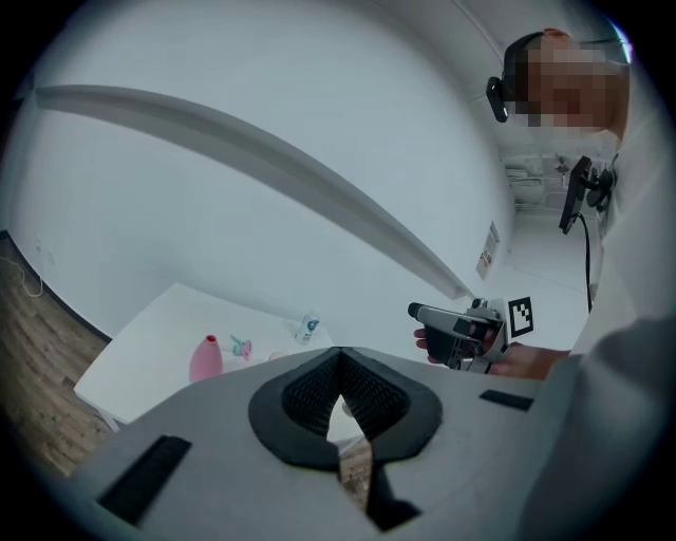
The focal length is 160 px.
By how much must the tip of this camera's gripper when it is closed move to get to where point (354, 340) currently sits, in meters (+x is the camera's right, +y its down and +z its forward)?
(0.106, 0.454, 0.981)

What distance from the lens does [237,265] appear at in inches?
27.26

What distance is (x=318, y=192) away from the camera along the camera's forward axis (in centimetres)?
75.3

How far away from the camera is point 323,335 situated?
0.837 m

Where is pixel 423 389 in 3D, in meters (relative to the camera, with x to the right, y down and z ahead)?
(0.035, 0.050, 0.053)

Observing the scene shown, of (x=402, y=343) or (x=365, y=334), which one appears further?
(x=402, y=343)

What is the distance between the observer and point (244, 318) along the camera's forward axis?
62.7cm

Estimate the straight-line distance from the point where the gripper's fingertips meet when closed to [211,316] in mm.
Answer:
658

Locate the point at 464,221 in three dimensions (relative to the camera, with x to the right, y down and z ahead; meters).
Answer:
(0.987, -0.386, 1.036)

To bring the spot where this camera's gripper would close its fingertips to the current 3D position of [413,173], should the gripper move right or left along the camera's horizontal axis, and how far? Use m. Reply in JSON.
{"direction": "right", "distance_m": 0.406}

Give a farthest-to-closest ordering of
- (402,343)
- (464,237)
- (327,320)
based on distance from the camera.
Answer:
(402,343) > (464,237) > (327,320)

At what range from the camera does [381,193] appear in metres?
0.715

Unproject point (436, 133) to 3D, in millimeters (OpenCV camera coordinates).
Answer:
(637, -889, 746)

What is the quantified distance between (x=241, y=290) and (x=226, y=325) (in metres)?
0.242

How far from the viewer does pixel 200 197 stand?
1.806 feet

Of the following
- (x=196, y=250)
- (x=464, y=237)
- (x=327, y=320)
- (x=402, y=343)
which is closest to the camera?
(x=196, y=250)

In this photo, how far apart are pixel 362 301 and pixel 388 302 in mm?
223

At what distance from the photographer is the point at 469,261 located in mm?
1203

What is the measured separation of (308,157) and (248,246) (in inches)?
18.90

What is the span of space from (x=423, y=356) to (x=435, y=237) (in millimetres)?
1420

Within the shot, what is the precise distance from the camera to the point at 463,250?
1118 mm

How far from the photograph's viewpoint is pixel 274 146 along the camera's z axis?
22.32 inches

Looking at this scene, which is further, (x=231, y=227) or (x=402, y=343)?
(x=402, y=343)

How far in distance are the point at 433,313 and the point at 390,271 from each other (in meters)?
0.898

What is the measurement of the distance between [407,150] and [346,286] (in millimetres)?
851

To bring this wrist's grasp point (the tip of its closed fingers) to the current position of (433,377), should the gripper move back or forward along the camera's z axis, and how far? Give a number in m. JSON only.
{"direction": "back", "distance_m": 0.050}

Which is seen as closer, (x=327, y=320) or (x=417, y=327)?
(x=327, y=320)
